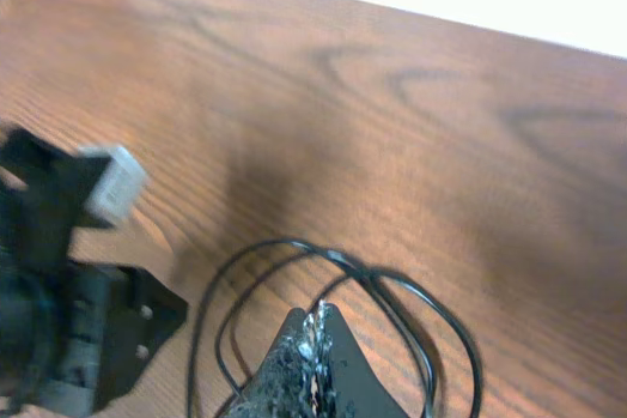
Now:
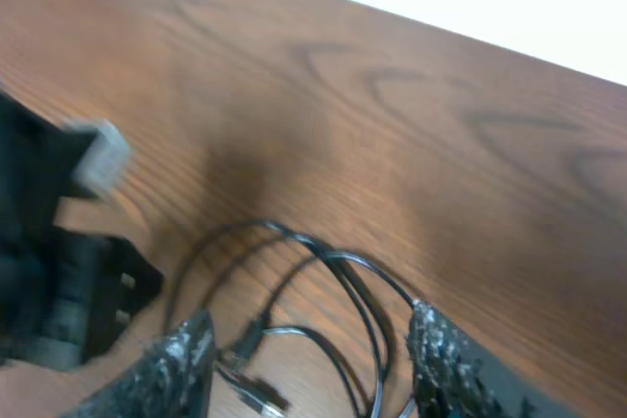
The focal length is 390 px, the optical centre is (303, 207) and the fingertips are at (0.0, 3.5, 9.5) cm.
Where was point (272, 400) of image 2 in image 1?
out of view
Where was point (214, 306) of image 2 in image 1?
[240, 329]
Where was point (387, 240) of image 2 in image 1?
[423, 253]
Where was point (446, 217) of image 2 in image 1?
[488, 225]
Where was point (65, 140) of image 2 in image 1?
[77, 167]
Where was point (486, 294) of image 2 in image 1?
[538, 309]
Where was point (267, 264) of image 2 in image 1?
[295, 283]
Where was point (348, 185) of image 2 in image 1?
[379, 195]
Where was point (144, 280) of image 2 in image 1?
[164, 310]
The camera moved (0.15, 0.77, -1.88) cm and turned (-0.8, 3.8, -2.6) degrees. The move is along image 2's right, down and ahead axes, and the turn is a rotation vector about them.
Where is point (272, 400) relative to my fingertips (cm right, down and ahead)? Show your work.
Same point in image 1: out of view, so can't triangulate
Estimated depth ≈ 28.5 cm
Right of the camera = (x − centre x) × depth / focal length = (272 − 303) × 28.5 / 390 = -2.3 cm
Down from the camera = (y − centre y) × depth / focal length = (400 − 207) × 28.5 / 390 = 14.1 cm
Offset = (right, down, depth) − fingertips = (-2.3, 14.1, 28.5) − (0.0, 3.5, 9.5) = (-2.3, 10.6, 19.0) cm
Between the fingers? no
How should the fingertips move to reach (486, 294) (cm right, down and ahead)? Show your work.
Same point in image 1: (538, 309)
Lens distortion: small, but the shift is too small to rely on once the turn is undone
Estimated depth ≈ 29.8 cm
Right of the camera = (x − centre x) × depth / focal length = (486 − 303) × 29.8 / 390 = 14.0 cm
Down from the camera = (y − centre y) × depth / focal length = (294 − 207) × 29.8 / 390 = 6.6 cm
Offset = (right, down, depth) − fingertips = (14.0, 6.6, 29.8) − (0.0, 3.5, 9.5) = (14.0, 3.1, 20.3) cm
Between the fingers? no
